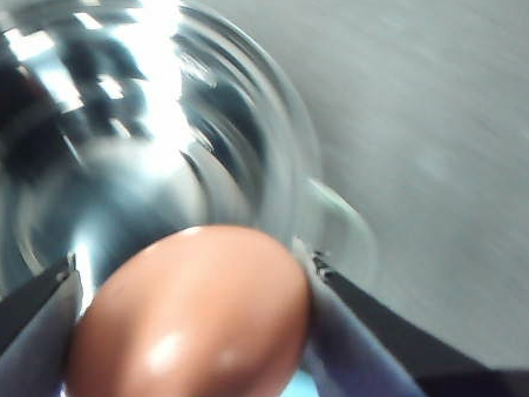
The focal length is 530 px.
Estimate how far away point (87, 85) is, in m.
0.348
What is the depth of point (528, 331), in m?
0.371
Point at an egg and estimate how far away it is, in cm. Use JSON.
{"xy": [199, 320], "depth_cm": 9.7}
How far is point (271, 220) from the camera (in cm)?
27.2
